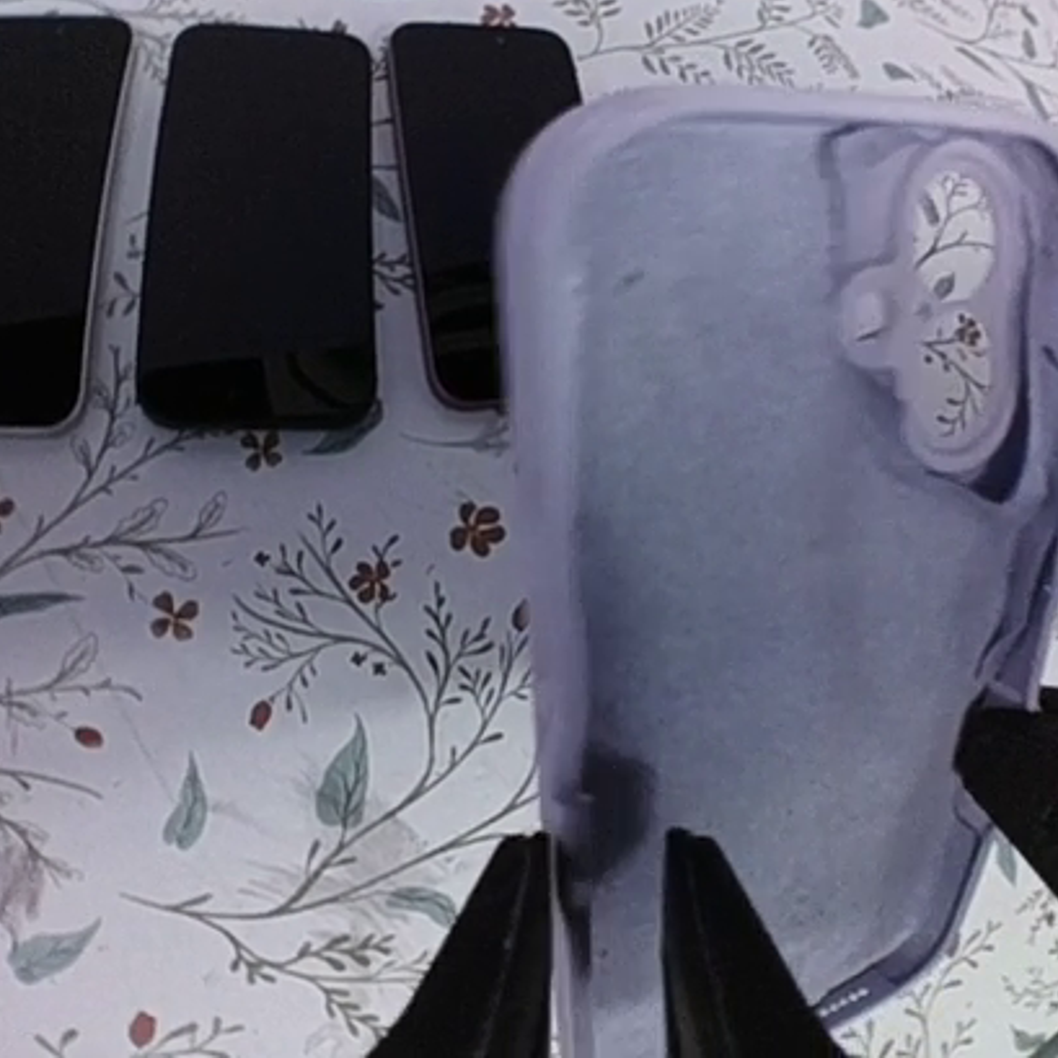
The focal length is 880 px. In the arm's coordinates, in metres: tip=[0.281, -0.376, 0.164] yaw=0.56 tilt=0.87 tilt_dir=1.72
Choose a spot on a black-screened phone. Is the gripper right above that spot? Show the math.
Black-screened phone: pixel (254, 340)
Going straight down, the gripper lands at: (605, 871)
Offset right in the image ~ -0.043 m
Offset up in the image ~ 0.121 m
Image right, in the arm's axes = (cos(yaw), sin(yaw)) = (cos(0.56), sin(0.56)) = (0.847, 0.531)
Image up, in the arm's axes = (-sin(yaw), cos(yaw)) = (-0.531, 0.847)
Move = offset right * image right + offset up * image up = -0.043 * (0.847, 0.531) + 0.121 * (-0.531, 0.847) = (-0.101, 0.080) m
Goal = tip + move = (0.281, -0.376) + (-0.101, 0.080) = (0.180, -0.296) m
Length of the move = sqrt((-0.101)**2 + 0.080**2) = 0.129 m
Lined up (within 0.02 m)? 0.129 >= 0.02, so no
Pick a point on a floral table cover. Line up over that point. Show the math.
Floral table cover: pixel (161, 720)
Going straight down, the gripper lands at: (605, 871)
Offset right in the image ~ -0.059 m
Offset up in the image ~ 0.011 m
Image right, in the arm's axes = (cos(yaw), sin(yaw)) = (cos(0.56), sin(0.56)) = (0.847, 0.531)
Image up, in the arm's axes = (-sin(yaw), cos(yaw)) = (-0.531, 0.847)
Move = offset right * image right + offset up * image up = -0.059 * (0.847, 0.531) + 0.011 * (-0.531, 0.847) = (-0.056, -0.022) m
Goal = tip + move = (0.281, -0.376) + (-0.056, -0.022) = (0.225, -0.398) m
Length of the move = sqrt((-0.056)**2 + (-0.022)**2) = 0.060 m
Lined up before the move (within 0.02 m)? 0.060 >= 0.02, so no
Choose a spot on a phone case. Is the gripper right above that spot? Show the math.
Phone case: pixel (795, 371)
Going straight down, the gripper lands at: (605, 871)
Offset right in the image ~ 0.009 m
Offset up in the image ~ 0.054 m
Image right, in the arm's axes = (cos(yaw), sin(yaw)) = (cos(0.56), sin(0.56)) = (0.847, 0.531)
Image up, in the arm's axes = (-sin(yaw), cos(yaw)) = (-0.531, 0.847)
Move = offset right * image right + offset up * image up = 0.009 * (0.847, 0.531) + 0.054 * (-0.531, 0.847) = (-0.021, 0.051) m
Goal = tip + move = (0.281, -0.376) + (-0.021, 0.051) = (0.260, -0.325) m
Length of the move = sqrt((-0.021)**2 + 0.051**2) = 0.055 m
Lined up (within 0.02 m)? 0.055 >= 0.02, so no
